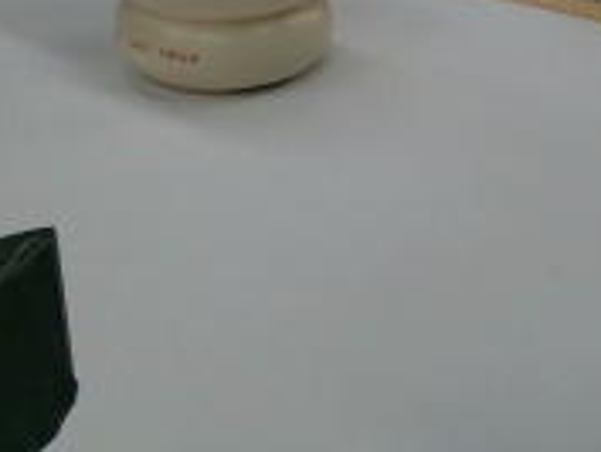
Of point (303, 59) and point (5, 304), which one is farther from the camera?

Between point (5, 304) and point (303, 59), the more distant from the lens is point (303, 59).

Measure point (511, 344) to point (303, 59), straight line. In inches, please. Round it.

Measured point to point, point (511, 344) and point (303, 59) are 7 inches apart.

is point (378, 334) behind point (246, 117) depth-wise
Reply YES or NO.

NO

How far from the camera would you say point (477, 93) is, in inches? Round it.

The z-distance from the camera to point (477, 93) is 13 inches.

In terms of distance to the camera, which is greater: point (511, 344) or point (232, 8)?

Between point (511, 344) and point (232, 8), the greater distance from the camera belongs to point (232, 8).

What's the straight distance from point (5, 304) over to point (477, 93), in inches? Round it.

The distance of point (5, 304) from point (477, 93) is about 11 inches.

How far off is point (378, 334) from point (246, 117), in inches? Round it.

The real-world distance between point (246, 117) and point (378, 334) is approximately 5 inches.

